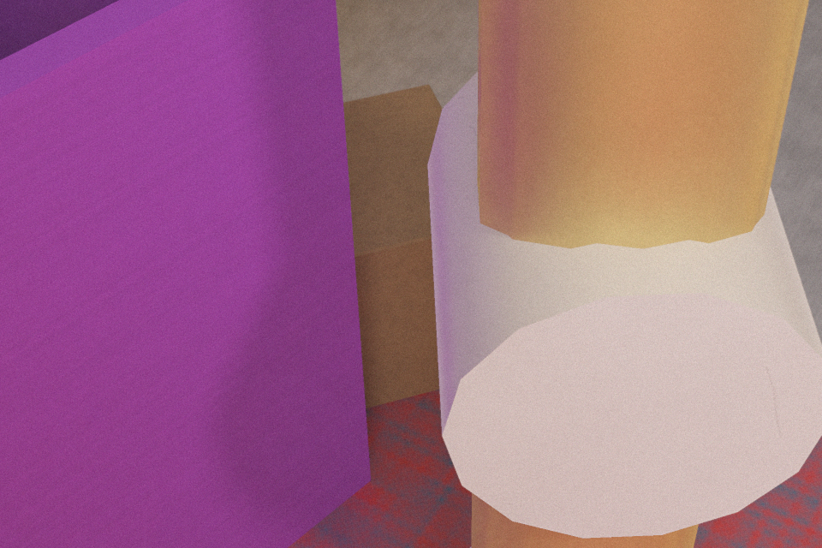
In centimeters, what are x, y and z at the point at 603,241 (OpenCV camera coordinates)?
(3.4, -0.6, 24.0)

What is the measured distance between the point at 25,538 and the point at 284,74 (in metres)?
0.139

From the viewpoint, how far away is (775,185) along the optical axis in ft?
5.591

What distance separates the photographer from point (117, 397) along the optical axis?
0.356 meters

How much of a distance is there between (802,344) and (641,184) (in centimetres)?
4.3

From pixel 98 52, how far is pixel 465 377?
0.370 feet

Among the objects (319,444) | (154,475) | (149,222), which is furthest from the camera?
(319,444)

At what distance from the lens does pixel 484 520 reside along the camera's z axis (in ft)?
1.071

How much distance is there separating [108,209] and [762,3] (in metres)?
0.169

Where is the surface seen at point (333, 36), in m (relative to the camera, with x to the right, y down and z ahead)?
(-0.020, -0.061, 0.347)

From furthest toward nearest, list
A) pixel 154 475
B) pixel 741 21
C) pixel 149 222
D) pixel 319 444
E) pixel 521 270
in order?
pixel 319 444 → pixel 154 475 → pixel 149 222 → pixel 521 270 → pixel 741 21

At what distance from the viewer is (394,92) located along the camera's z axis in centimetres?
50.9

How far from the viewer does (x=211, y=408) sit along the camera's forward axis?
389 millimetres

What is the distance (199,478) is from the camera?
0.402 meters

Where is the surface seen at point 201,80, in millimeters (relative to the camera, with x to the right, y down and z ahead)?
(-49, -46, 320)

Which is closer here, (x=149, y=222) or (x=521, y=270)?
(x=521, y=270)

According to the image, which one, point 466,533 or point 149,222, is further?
point 466,533

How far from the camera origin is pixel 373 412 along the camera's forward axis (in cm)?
50.3

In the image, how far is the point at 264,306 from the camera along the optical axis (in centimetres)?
38.3

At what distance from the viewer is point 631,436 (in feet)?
0.846

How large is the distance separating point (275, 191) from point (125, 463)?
0.086 m

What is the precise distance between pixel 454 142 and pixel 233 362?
0.411ft
